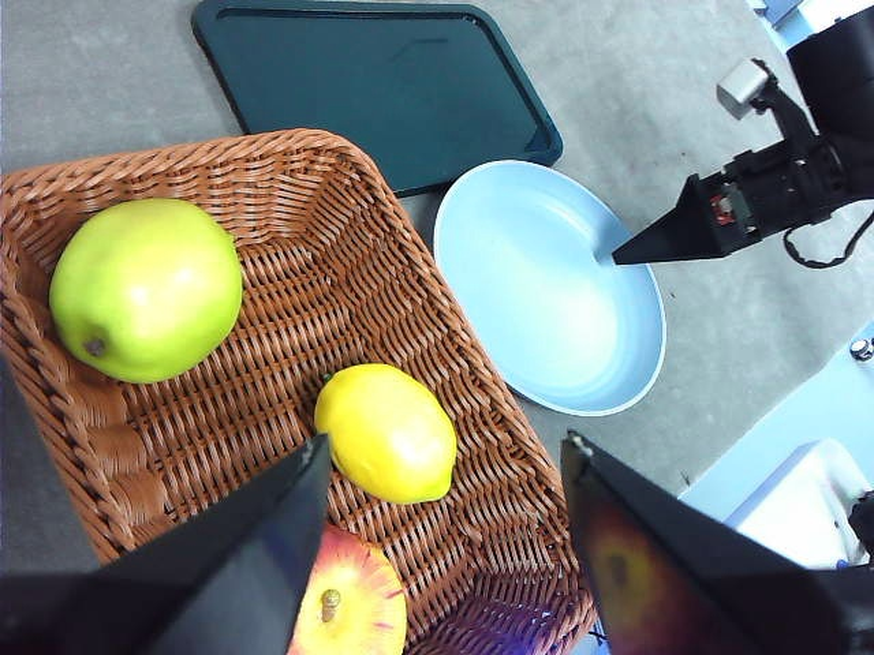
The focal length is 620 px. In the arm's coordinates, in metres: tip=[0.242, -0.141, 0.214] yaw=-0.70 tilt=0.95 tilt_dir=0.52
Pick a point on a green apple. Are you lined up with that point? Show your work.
Green apple: at (148, 288)
Where the gripper would land if lowered vertically: (255, 579)
Offset right in the picture ≈ -0.072 m
Offset up in the picture ≈ 0.093 m
Picture right, in the arm's axes = (cos(yaw), sin(yaw)) = (cos(-0.70), sin(-0.70)) = (0.765, -0.644)
Picture up, in the arm's axes = (-sin(yaw), cos(yaw)) = (0.644, 0.765)
Move = offset right × picture right + offset up × picture up = -0.072 × (0.765, -0.644) + 0.093 × (0.644, 0.765) = (0.005, 0.118) m
Goal = tip + move = (0.242, -0.141) + (0.005, 0.118) = (0.247, -0.023) m
Length of the move = √(0.005² + 0.118²) = 0.118 m
Lined up (within 0.02 m)? 0.118 ≥ 0.02, so no
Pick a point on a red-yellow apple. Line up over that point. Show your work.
Red-yellow apple: at (348, 607)
Where the gripper would land if lowered vertically: (255, 579)
Offset right in the picture ≈ 0.023 m
Offset up in the picture ≈ -0.018 m
Picture right, in the arm's axes = (cos(yaw), sin(yaw)) = (cos(-0.70), sin(-0.70)) = (0.765, -0.644)
Picture up, in the arm's axes = (-sin(yaw), cos(yaw)) = (0.644, 0.765)
Move = offset right × picture right + offset up × picture up = 0.023 × (0.765, -0.644) + (-0.018) × (0.644, 0.765) = (0.006, -0.029) m
Goal = tip + move = (0.242, -0.141) + (0.006, -0.029) = (0.248, -0.170) m
Length of the move = √(0.006² + (-0.029)²) = 0.030 m
Lined up already (within 0.02 m)? 0.030 ≥ 0.02, so no
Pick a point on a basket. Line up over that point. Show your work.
Basket: at (340, 259)
Where the gripper would land if lowered vertically: (255, 579)
Offset right in the picture ≈ 0.018 m
Offset up in the picture ≈ 0.174 m
Picture right, in the arm's axes = (cos(yaw), sin(yaw)) = (cos(-0.70), sin(-0.70)) = (0.765, -0.644)
Picture up, in the arm's axes = (-sin(yaw), cos(yaw)) = (0.644, 0.765)
Move = offset right × picture right + offset up × picture up = 0.018 × (0.765, -0.644) + 0.174 × (0.644, 0.765) = (0.126, 0.122) m
Goal = tip + move = (0.242, -0.141) + (0.126, 0.122) = (0.368, -0.019) m
Length of the move = √(0.126² + 0.122²) = 0.175 m
Lined up already (within 0.02 m)? 0.175 ≥ 0.02, so no
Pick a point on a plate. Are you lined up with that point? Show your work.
Plate: at (548, 294)
Where the gripper would land if lowered vertically: (255, 579)
Offset right in the picture ≈ 0.183 m
Offset up in the picture ≈ 0.209 m
Picture right, in the arm's axes = (cos(yaw), sin(yaw)) = (cos(-0.70), sin(-0.70)) = (0.765, -0.644)
Picture up, in the arm's axes = (-sin(yaw), cos(yaw)) = (0.644, 0.765)
Move = offset right × picture right + offset up × picture up = 0.183 × (0.765, -0.644) + 0.209 × (0.644, 0.765) = (0.275, 0.042) m
Goal = tip + move = (0.242, -0.141) + (0.275, 0.042) = (0.517, -0.099) m
Length of the move = √(0.275² + 0.042²) = 0.278 m
Lined up (within 0.02 m)? 0.278 ≥ 0.02, so no
